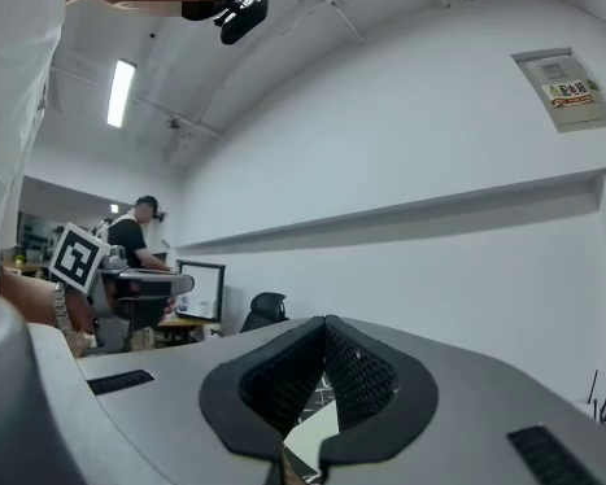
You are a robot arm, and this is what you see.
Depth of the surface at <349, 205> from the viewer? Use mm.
1031 millimeters.
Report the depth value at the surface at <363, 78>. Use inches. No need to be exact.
It's about 41 inches away.
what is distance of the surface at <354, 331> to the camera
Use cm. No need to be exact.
Estimated at 9 centimeters.
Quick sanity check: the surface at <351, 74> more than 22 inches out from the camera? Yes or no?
yes
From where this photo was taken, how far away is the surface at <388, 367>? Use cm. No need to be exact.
6 centimeters or so.
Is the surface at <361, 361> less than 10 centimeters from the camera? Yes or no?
yes
